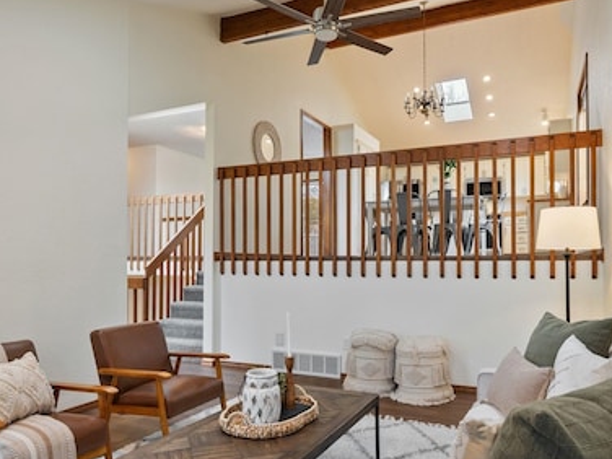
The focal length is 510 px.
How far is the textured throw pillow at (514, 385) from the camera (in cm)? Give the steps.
Opposite edges: (531, 363), (501, 414)
Actual size ≈ 26.4 cm
Size in pixels = √((531 - 501)² + (414 - 363)²) = 59 px
Depth = focal length · actual size / size in pixels = 510 · 26.4 / 59 = 228.2 cm
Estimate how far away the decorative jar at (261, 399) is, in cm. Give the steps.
Opposite edges: (261, 367), (261, 425)
Actual size ≈ 24.8 cm
Size in pixels = 425 - 367 = 58 px
Depth = focal length · actual size / size in pixels = 510 · 24.8 / 58 = 218.1 cm
